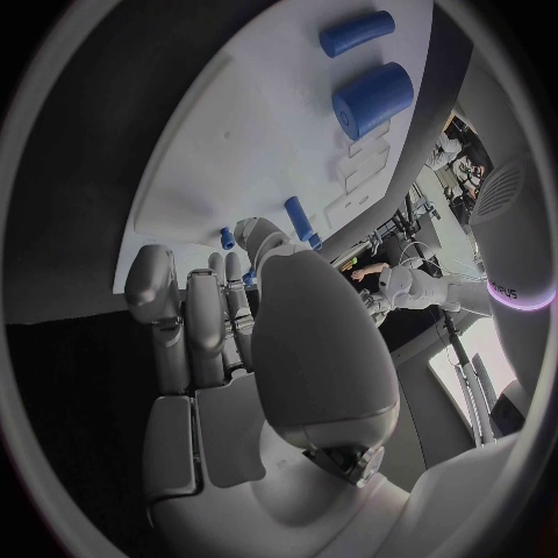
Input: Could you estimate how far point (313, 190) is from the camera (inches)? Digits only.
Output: 7.1
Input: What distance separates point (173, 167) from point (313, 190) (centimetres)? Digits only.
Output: 15.6
